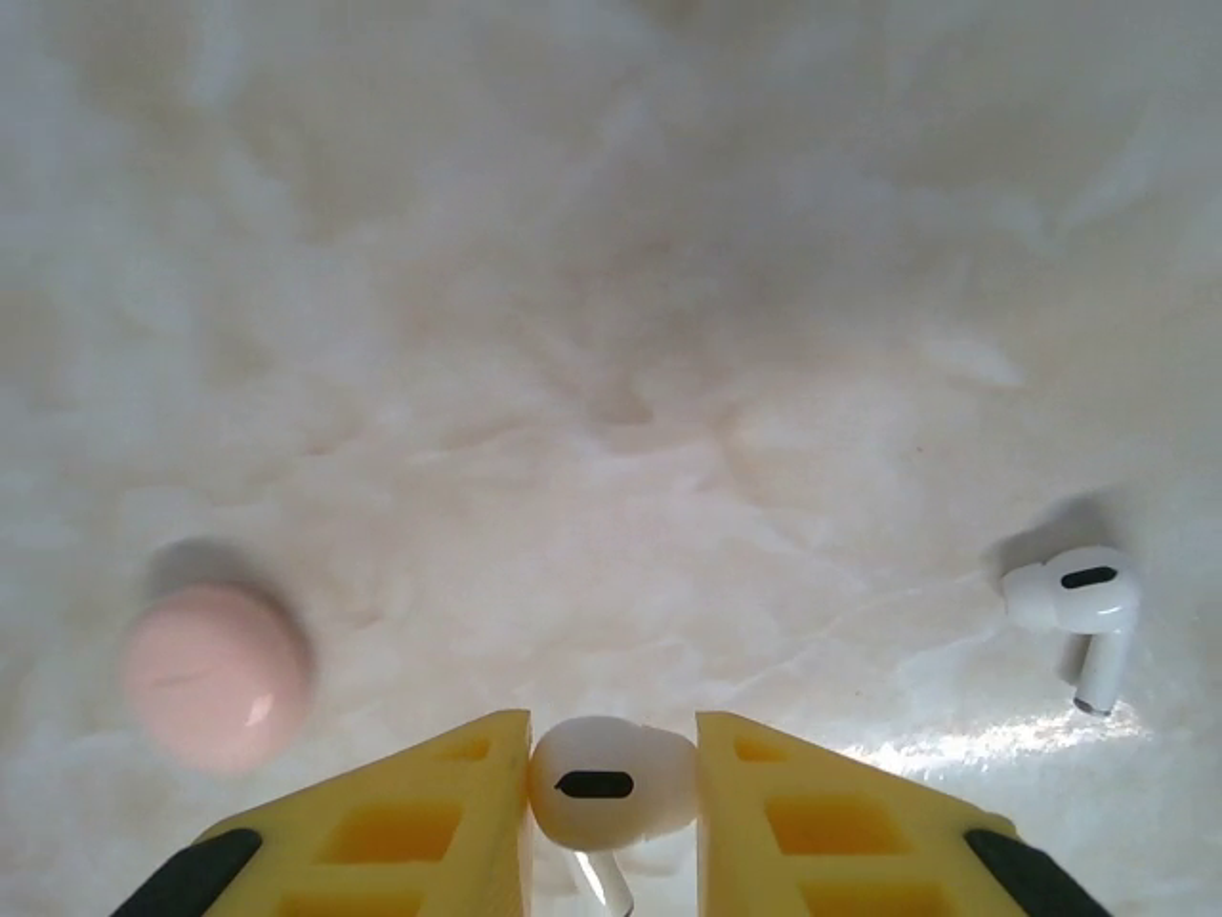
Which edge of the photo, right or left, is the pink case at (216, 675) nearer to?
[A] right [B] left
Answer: B
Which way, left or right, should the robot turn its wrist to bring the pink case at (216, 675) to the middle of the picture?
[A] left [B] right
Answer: A
